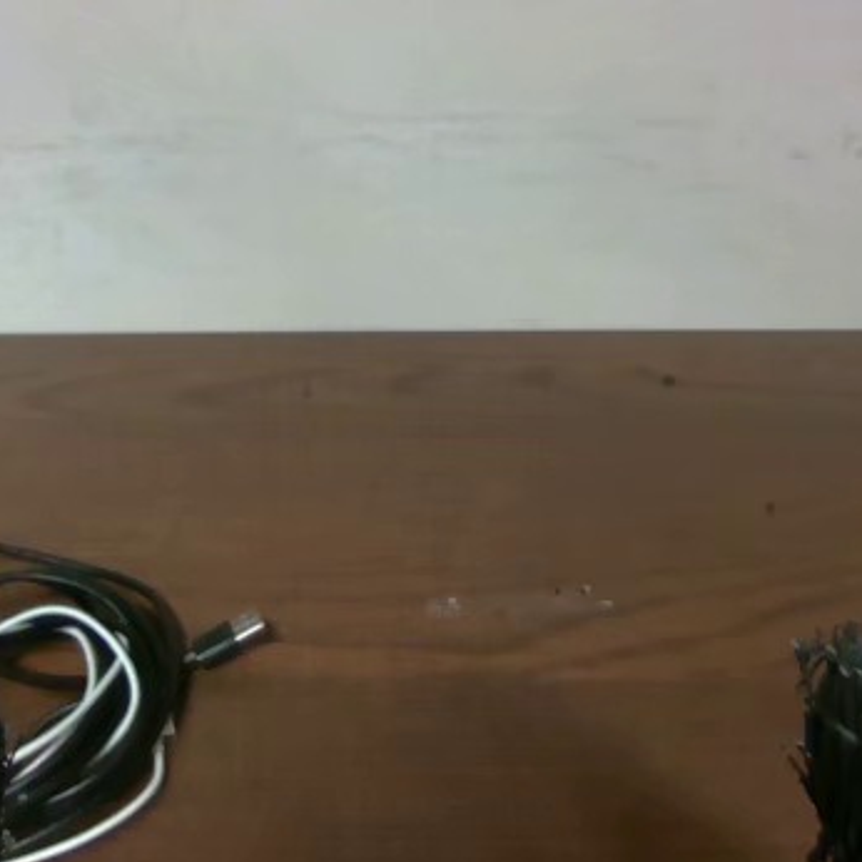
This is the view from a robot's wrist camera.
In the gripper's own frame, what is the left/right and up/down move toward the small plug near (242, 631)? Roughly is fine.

Left 6 cm; down 14 cm.

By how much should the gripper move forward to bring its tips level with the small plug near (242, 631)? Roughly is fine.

About 20 cm.

